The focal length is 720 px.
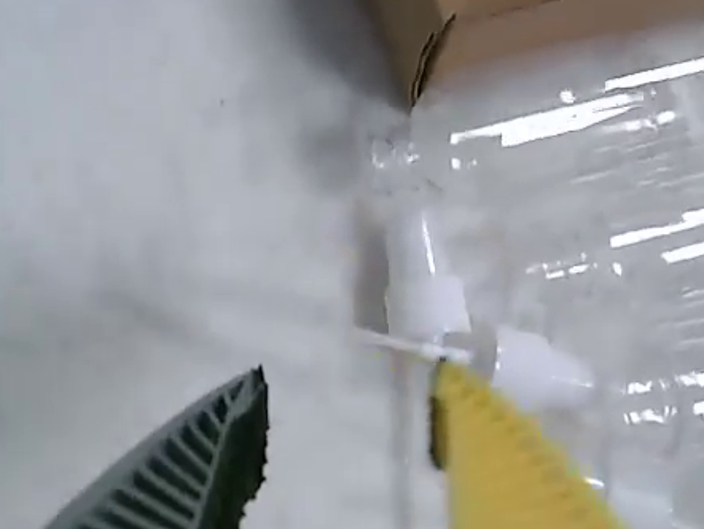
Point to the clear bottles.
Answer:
[631, 196]

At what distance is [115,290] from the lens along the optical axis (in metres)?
0.204

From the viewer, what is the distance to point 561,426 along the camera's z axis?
0.674ft

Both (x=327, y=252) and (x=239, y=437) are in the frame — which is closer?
(x=239, y=437)

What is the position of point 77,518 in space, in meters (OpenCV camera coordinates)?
(-0.035, 0.033, 0.091)

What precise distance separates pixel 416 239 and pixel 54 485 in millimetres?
121

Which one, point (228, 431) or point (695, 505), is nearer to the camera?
point (228, 431)

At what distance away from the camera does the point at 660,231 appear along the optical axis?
0.221 metres

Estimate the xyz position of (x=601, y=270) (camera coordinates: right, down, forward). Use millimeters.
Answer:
(73, 2, 216)

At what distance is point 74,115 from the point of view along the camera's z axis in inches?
8.53

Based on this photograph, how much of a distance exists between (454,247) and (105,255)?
10.3cm

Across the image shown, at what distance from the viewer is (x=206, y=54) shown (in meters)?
0.225

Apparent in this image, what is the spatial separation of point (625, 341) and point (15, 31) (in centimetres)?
20.7

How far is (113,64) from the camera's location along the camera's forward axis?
0.726 feet

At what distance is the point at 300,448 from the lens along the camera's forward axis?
0.196m

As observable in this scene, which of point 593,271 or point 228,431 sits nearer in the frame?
point 228,431

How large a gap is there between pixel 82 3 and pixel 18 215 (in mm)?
71

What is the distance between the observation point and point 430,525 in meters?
0.195
